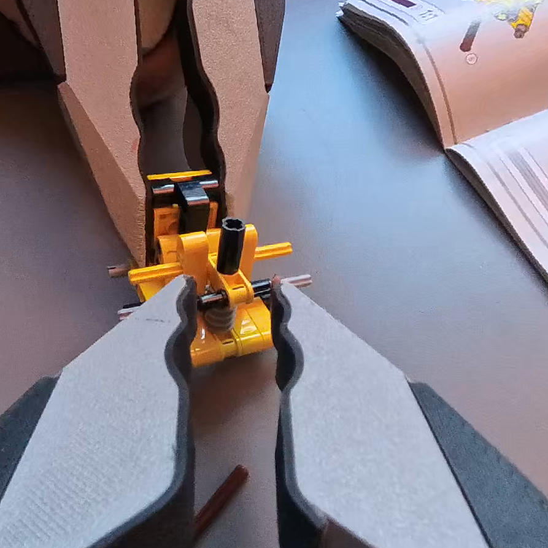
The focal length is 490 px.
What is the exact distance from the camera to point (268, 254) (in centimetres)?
17.2

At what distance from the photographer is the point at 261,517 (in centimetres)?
14.9

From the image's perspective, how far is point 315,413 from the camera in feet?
0.281

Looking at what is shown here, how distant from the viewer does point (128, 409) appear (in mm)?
83

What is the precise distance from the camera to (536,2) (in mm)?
225

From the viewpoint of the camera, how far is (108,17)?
0.170 m

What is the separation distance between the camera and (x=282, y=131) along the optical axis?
247mm
